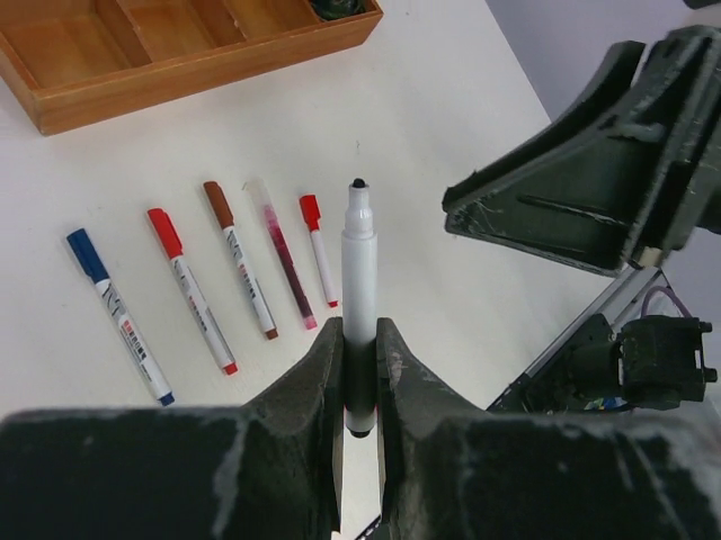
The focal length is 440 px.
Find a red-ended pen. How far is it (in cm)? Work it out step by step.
Position in the image: (256, 188)
Opposite edges: (253, 181), (315, 326)
Apparent size = sqrt((315 - 253)^2 + (326 - 181)^2) = 158 px
Real size: about 14.0 cm
Depth = focal length * real size / apparent size = 440 * 14.0 / 158 = 39.0 cm
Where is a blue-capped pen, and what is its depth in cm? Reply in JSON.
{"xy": [79, 241], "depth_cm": 30.3}
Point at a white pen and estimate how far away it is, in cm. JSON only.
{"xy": [358, 241], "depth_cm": 10.4}
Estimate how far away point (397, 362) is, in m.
0.10
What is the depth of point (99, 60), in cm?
35.0
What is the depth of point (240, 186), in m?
0.39
